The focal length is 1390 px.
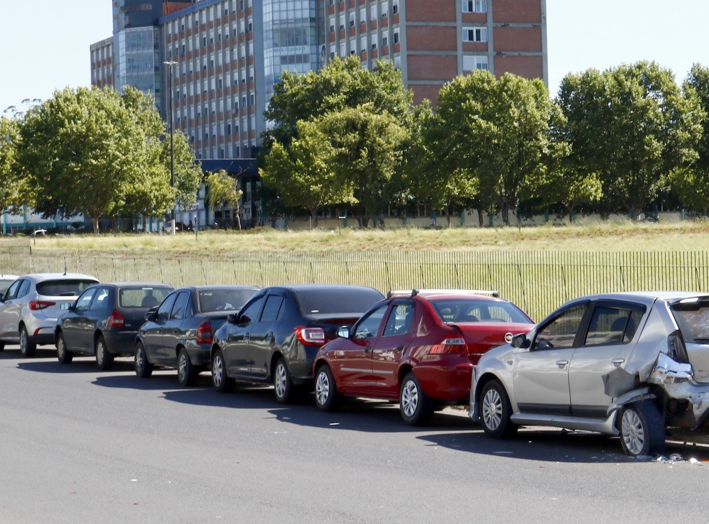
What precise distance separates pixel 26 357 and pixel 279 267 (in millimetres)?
9918

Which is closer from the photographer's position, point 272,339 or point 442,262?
point 272,339

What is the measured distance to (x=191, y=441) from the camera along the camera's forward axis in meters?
14.8

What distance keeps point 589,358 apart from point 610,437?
68.2 inches

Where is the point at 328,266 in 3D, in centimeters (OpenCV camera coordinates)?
(-65, 12, 3416)

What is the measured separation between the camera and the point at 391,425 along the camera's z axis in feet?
54.0

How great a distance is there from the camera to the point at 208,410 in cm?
1824

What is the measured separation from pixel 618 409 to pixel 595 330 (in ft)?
2.96

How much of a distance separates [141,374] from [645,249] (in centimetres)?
3484

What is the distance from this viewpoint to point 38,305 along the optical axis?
92.7 feet

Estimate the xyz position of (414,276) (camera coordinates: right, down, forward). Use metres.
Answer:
(1.34, 0.33, 30.86)

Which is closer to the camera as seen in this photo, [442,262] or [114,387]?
[114,387]

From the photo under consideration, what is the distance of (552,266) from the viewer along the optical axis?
27487 millimetres

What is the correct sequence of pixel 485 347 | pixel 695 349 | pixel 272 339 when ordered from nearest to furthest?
1. pixel 695 349
2. pixel 485 347
3. pixel 272 339

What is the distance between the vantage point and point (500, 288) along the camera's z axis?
97.1ft

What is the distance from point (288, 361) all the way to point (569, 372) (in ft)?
19.3

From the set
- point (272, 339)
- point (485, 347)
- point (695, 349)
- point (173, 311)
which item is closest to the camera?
point (695, 349)

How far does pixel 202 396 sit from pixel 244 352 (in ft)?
3.12

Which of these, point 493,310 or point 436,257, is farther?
point 436,257

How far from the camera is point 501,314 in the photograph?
16915 mm

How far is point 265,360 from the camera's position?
63.9ft

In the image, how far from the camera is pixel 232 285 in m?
23.7

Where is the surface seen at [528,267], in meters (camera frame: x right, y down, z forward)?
(3.60, 0.11, 28.85)
